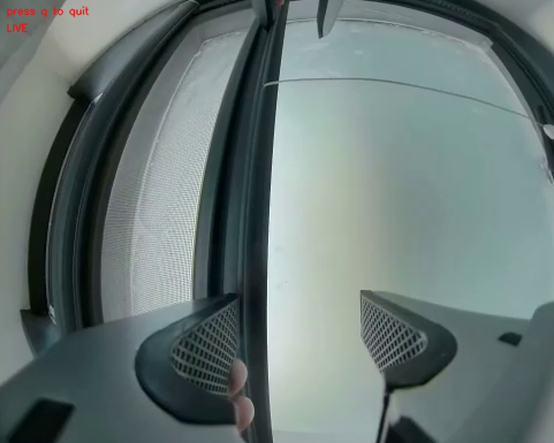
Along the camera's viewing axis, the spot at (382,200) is 15.6 centimeters out.
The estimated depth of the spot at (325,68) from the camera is 20.6 centimeters.
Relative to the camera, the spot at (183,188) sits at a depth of 22.2 centimeters.
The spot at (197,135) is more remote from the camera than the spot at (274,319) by 7.2 centimeters.
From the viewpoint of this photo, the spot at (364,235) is 15.6 centimeters away.
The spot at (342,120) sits 18.3 centimeters from the camera.
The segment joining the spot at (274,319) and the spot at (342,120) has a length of 23.8 centimeters.
